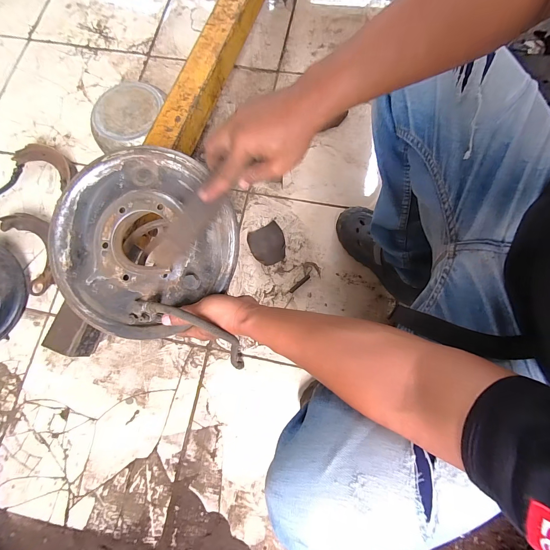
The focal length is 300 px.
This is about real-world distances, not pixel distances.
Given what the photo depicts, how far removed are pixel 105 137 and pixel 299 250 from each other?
1.694 feet

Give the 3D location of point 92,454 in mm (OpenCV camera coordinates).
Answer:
(-386, 378, 627)

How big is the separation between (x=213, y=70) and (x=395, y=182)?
19.54 inches

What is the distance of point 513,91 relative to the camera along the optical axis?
0.362 m

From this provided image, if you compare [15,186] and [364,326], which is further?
[15,186]

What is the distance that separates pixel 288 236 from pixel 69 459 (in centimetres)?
68.5

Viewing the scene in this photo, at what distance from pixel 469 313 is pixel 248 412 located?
49.3cm

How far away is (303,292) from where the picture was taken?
70.0 cm

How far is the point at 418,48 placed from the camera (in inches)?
10.06

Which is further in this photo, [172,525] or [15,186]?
[15,186]

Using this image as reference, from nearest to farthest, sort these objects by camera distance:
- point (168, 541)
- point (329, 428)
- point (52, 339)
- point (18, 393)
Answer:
point (329, 428) → point (52, 339) → point (168, 541) → point (18, 393)

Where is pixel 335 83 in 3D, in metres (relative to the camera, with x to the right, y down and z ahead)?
(0.056, -0.178, 0.276)

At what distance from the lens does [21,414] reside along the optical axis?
25.80 inches

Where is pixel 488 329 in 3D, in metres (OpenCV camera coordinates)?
(0.225, 0.057, 0.313)

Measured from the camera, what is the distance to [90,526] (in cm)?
59.6

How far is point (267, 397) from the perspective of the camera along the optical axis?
0.651m

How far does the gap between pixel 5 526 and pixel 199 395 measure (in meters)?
0.445

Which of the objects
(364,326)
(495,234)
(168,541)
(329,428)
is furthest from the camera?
(168,541)

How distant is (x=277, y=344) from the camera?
346 mm

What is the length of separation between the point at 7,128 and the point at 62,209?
0.692 m

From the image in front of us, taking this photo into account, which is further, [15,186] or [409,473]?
[15,186]

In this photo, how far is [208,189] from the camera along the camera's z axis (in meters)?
0.335

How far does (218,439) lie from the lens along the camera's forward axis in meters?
0.632
